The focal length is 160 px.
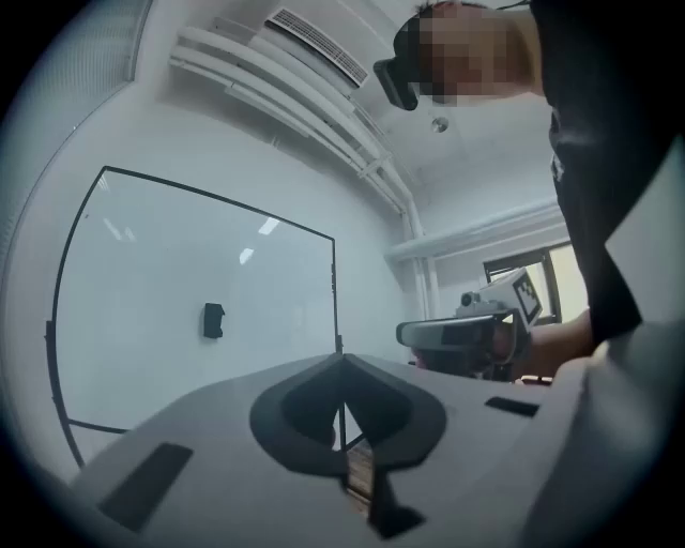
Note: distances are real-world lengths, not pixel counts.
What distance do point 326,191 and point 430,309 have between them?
1.912 metres

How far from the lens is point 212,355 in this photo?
1.407 ft

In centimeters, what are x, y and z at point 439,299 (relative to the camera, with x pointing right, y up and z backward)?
(130.2, -33.4, -198.4)

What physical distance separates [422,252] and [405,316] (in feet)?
3.213

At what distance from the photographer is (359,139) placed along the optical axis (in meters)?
1.276

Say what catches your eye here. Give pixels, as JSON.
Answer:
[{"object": "walls", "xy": [213, 140]}, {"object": "slatted vent", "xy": [316, 44]}]

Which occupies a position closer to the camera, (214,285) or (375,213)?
(214,285)

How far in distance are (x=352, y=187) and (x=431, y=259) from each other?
143.2 centimetres

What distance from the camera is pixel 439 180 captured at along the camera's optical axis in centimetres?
210.1

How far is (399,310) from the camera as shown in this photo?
7.143ft

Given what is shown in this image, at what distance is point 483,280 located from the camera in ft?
5.585

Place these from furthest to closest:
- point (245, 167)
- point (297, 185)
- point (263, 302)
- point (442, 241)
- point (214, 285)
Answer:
point (442, 241), point (297, 185), point (245, 167), point (263, 302), point (214, 285)

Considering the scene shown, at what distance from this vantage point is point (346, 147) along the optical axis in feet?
4.369

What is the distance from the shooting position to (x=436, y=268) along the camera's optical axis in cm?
210.9

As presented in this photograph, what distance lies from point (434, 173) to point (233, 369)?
3.184 meters

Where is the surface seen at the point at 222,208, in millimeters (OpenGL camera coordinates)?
(-501, 276, -551)

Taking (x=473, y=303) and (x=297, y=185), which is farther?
(x=297, y=185)

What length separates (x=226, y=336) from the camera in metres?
0.481
